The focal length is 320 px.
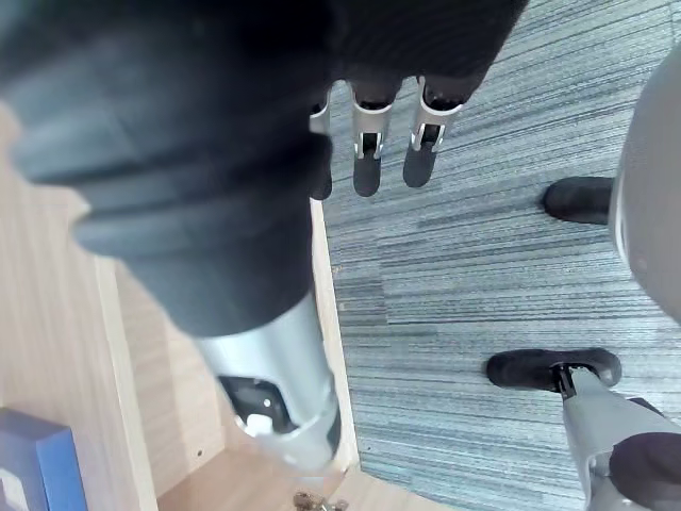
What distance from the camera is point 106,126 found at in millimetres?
43

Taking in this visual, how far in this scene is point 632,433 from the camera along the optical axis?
10.30 inches

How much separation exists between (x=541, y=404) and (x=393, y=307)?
0.297 meters

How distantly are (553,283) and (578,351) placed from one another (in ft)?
0.360

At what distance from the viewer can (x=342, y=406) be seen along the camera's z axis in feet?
2.323

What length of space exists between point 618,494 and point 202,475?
2.500 feet

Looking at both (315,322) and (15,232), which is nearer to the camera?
(315,322)

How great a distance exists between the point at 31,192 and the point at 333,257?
0.496m

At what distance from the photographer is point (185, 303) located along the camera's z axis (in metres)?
0.060

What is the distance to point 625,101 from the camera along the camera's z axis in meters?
0.452

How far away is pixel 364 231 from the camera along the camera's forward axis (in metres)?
0.672

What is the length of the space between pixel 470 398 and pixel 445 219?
0.336 metres

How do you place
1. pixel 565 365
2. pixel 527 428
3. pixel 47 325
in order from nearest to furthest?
1. pixel 47 325
2. pixel 565 365
3. pixel 527 428

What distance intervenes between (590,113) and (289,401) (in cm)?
61.8

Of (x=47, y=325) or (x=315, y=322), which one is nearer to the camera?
(x=315, y=322)

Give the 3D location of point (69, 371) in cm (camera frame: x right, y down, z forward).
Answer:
(-30.4, 12.0, 37.5)

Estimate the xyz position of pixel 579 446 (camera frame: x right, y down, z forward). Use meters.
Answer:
(0.231, 0.167, 0.299)

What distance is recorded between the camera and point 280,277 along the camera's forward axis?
0.064 meters

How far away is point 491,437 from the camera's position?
1.944ft

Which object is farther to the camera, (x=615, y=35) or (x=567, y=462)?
(x=567, y=462)

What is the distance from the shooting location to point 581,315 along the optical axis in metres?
0.508

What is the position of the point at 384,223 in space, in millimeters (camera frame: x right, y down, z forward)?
(107, -90, 649)

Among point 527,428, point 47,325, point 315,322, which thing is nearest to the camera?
point 315,322
